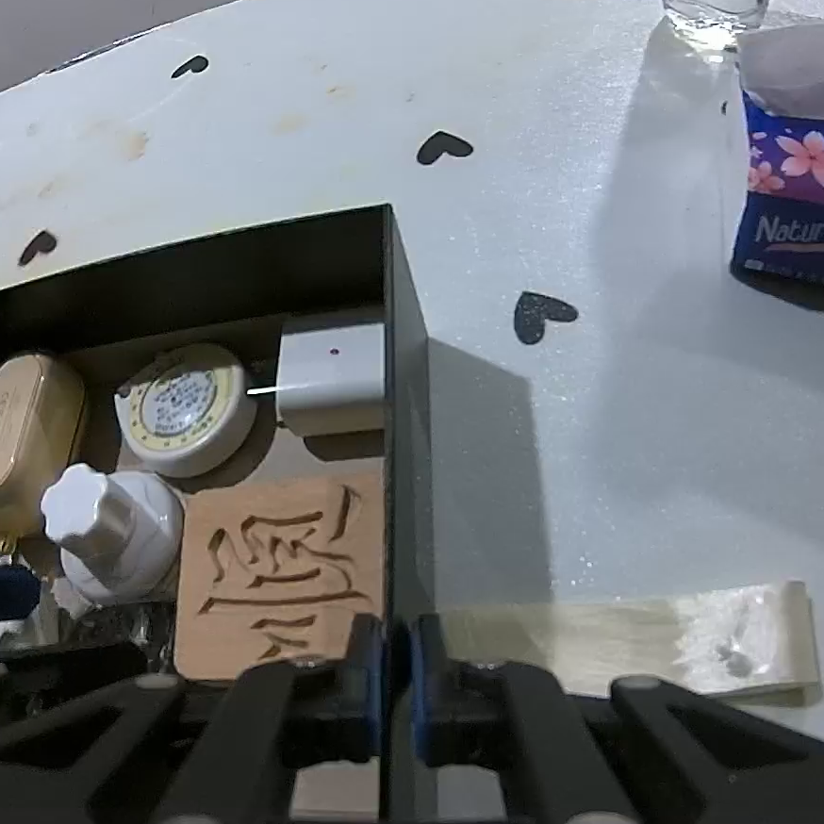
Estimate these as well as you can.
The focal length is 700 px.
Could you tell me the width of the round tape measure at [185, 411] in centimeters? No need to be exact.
5
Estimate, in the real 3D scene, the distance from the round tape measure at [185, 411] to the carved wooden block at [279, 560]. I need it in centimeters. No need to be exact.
7
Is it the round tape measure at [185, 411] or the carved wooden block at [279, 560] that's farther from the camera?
round tape measure
